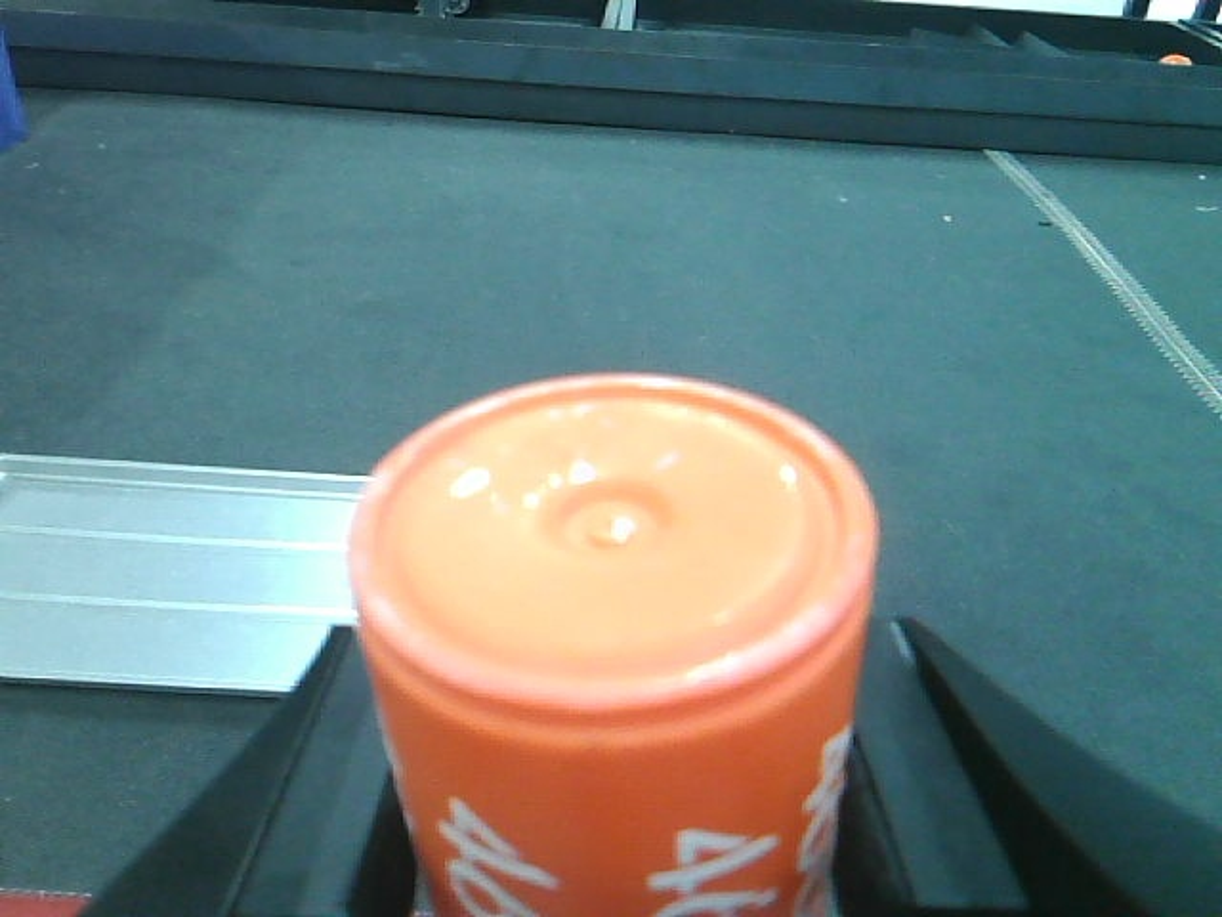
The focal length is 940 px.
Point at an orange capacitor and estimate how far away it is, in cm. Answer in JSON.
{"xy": [615, 633], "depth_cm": 7.2}
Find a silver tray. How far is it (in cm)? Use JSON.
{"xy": [174, 575], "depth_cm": 44.1}
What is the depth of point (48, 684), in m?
0.387
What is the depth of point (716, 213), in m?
0.853
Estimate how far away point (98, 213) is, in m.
0.781
